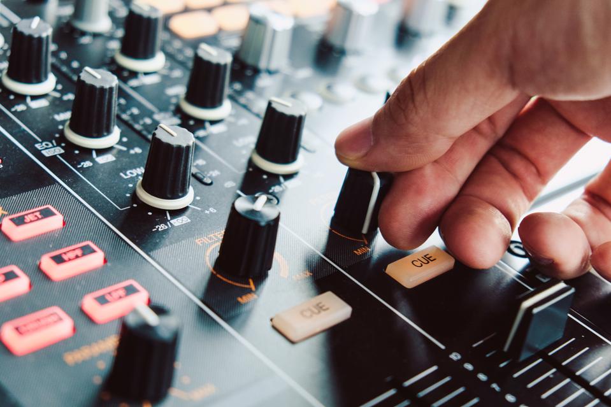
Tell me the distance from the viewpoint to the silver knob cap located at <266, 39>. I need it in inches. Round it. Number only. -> 13
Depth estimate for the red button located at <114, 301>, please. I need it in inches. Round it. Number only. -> 9
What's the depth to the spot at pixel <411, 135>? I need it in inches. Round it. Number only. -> 10
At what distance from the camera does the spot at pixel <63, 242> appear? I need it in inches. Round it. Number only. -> 9
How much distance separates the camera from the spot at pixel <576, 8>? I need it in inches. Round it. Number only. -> 9
